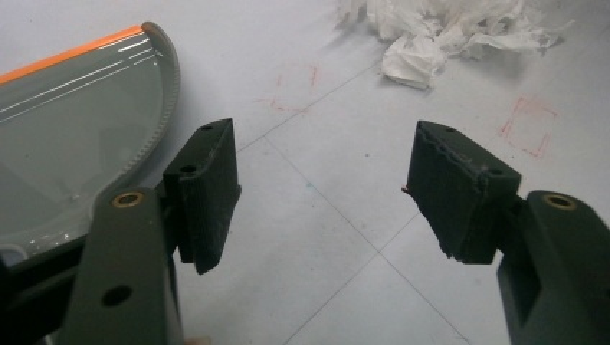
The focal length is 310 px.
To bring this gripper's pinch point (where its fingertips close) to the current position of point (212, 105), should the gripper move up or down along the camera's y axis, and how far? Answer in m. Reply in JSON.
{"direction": "up", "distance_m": 0.038}

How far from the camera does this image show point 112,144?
0.591 ft

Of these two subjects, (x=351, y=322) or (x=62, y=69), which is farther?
(x=62, y=69)

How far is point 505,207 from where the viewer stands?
78 mm

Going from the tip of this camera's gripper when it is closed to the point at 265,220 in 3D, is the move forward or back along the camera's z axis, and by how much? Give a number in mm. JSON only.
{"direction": "forward", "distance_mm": 53}

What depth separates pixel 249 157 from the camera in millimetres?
180

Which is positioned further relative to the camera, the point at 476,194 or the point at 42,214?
the point at 42,214

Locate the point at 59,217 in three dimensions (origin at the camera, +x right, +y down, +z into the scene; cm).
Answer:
(-12.4, 2.3, 15.6)

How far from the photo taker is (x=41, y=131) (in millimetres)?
183

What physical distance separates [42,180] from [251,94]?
0.412ft

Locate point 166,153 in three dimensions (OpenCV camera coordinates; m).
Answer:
(-0.080, -0.011, 0.179)

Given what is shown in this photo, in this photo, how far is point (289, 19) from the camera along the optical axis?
244 millimetres

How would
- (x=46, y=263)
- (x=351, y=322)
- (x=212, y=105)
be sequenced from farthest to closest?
(x=212, y=105)
(x=351, y=322)
(x=46, y=263)

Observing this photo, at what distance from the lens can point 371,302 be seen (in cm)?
14.1

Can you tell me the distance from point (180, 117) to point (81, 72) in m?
0.080

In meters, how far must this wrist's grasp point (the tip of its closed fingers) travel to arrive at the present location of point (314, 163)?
0.072

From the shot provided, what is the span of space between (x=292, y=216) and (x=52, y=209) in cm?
12.3

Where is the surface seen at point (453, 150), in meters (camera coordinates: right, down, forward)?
(0.043, -0.006, 0.089)

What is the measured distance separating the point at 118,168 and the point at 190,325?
0.095 meters

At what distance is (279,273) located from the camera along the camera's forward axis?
0.481ft

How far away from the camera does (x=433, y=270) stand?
0.150 m

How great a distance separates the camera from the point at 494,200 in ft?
0.254

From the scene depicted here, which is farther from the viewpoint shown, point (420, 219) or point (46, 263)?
point (420, 219)

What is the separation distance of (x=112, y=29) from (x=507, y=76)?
11.42 inches

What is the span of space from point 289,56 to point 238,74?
0.131ft

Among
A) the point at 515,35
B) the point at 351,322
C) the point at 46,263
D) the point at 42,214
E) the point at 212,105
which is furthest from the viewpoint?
the point at 515,35

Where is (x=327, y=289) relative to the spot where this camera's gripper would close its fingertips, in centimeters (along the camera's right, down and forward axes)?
(0.5, 5.9, 3.6)
